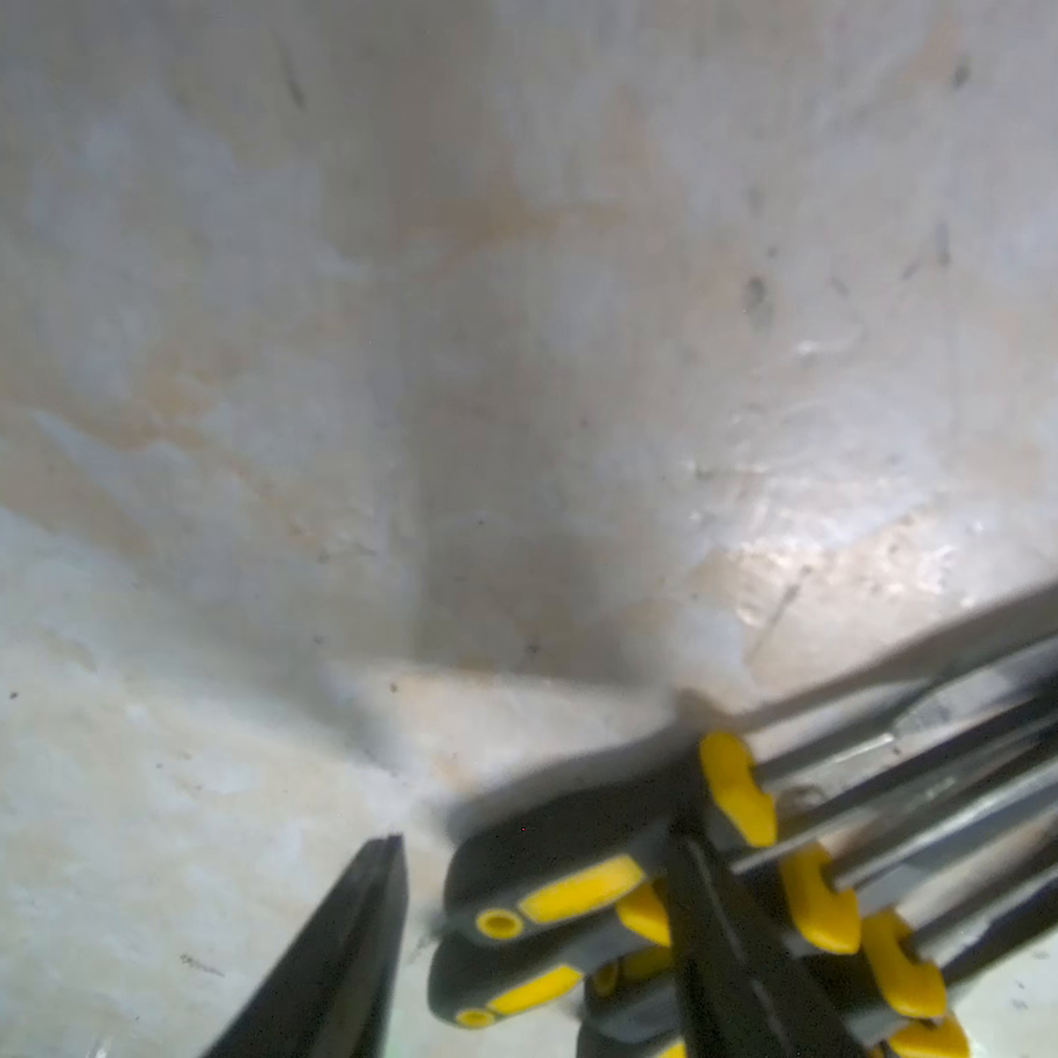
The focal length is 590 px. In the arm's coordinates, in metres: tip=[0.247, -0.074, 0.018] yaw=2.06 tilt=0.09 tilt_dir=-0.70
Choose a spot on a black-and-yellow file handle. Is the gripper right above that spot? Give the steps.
Black-and-yellow file handle: pixel (567, 857)
Where the gripper would land: (548, 863)
Gap right in the picture ≈ 0.003 m
Gap up in the picture ≈ 0.002 m
Picture right, in the arm's axes = (cos(yaw), sin(yaw)) = (cos(2.06), sin(2.06)) = (-0.470, 0.883)
Picture up, in the arm's axes = (-sin(yaw), cos(yaw)) = (-0.883, -0.470)
Move = gap right × picture right + gap up × picture up = 0.003 × (-0.470, 0.883) + 0.002 × (-0.883, -0.470) = (-0.003, 0.002) m
Target = tip + move = (0.247, -0.074) + (-0.003, 0.002) = (0.244, -0.072) m
Distance to move = √((-0.003)² + 0.002²) = 0.004 m
Lined up (within 0.02 m)? 0.004 < 0.02, so yes
